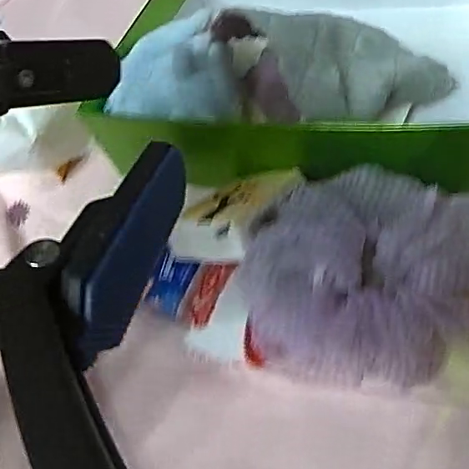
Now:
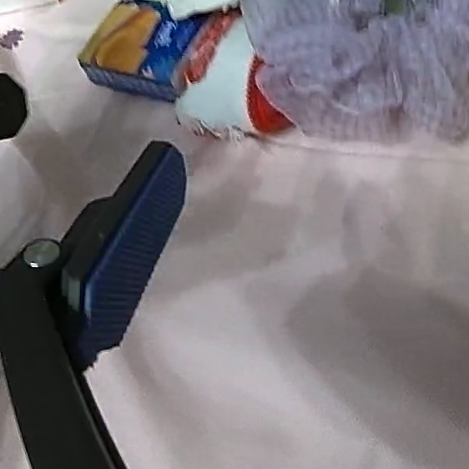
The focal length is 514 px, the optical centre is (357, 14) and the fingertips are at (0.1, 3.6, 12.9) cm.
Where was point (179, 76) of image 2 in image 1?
[183, 311]
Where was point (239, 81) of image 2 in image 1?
[237, 336]
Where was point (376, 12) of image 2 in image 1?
[354, 287]
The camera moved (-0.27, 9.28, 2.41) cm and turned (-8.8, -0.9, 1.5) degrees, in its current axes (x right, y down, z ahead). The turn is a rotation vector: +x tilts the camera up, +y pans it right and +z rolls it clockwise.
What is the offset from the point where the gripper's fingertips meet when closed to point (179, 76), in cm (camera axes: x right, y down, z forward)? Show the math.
Match in image 1: (183, 311)
Lens distortion: too large to triangulate
Estimated depth ≈ 22.7 cm
Right of the camera ≈ -8.3 cm
Down from the camera ≈ 2.9 cm
From the fingertips = (right, down, depth) - fingertips = (-8.3, 2.9, 22.7) - (0.1, 3.6, 12.9) = (-8.4, -0.7, 9.8) cm
Would the fingertips close on that exact spot? no
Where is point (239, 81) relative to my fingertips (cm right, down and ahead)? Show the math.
Match in image 1: (237, 336)
Lens distortion: too large to triangulate
Estimated depth ≈ 20.2 cm
Right of the camera = (x - centre x) × depth / focal length = (239 - 357) × 20.2 / 514 = -4.6 cm
Down from the camera = (y - centre y) × depth / focal length = (81 - 14) × 20.2 / 514 = 2.6 cm
From the fingertips = (right, down, depth) - fingertips = (-4.6, 2.6, 20.2) - (0.1, 3.6, 12.9) = (-4.7, -1.0, 7.3) cm
Would the fingertips close on that exact spot? no
